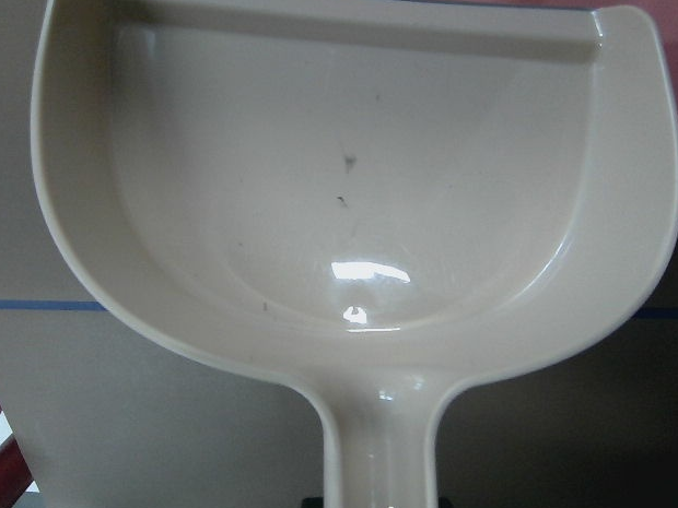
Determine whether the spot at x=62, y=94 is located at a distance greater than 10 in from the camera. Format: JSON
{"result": false}
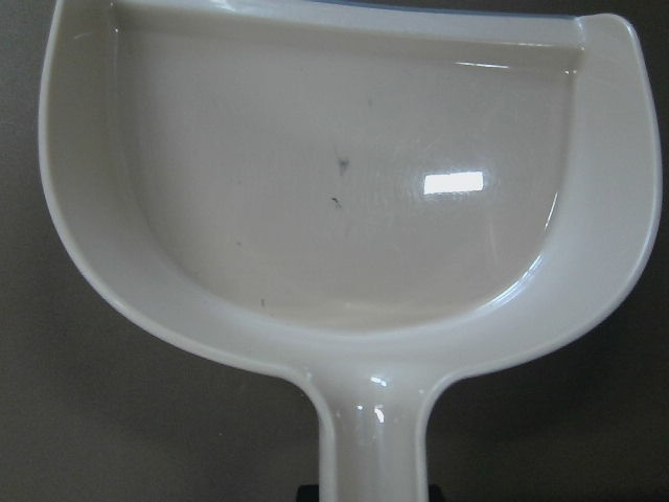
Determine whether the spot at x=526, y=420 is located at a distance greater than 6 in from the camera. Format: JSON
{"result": true}
